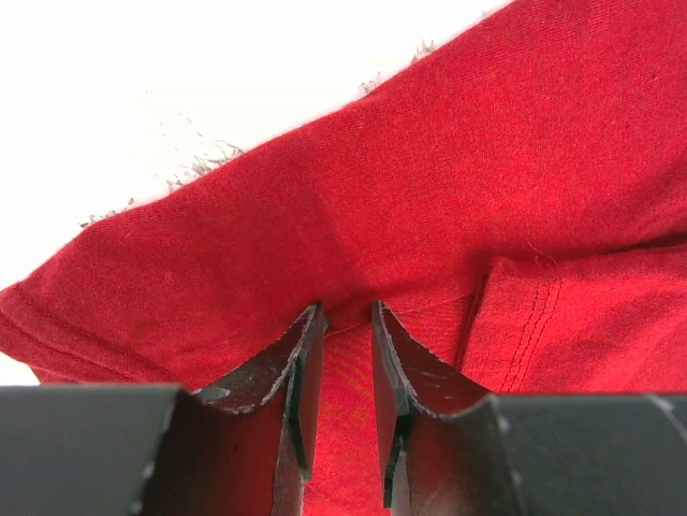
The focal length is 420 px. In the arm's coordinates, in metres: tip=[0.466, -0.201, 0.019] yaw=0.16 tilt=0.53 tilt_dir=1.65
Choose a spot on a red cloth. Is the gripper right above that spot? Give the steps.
Red cloth: at (519, 160)
Going straight down, the gripper lands at: (344, 312)
Gap right in the picture ≈ 0.055 m
Gap up in the picture ≈ 0.052 m
Picture right, in the arm's axes = (cos(yaw), sin(yaw)) = (cos(0.16), sin(0.16)) = (0.987, 0.159)
Picture up, in the arm's axes = (-sin(yaw), cos(yaw)) = (-0.159, 0.987)
Move = gap right * picture right + gap up * picture up = 0.055 * (0.987, 0.159) + 0.052 * (-0.159, 0.987) = (0.046, 0.060) m
Goal = tip + move = (0.466, -0.201) + (0.046, 0.060) = (0.512, -0.141) m
Length of the move = sqrt(0.046^2 + 0.060^2) = 0.076 m
Lined up (within 0.02 m)? 0.076 >= 0.02, so no
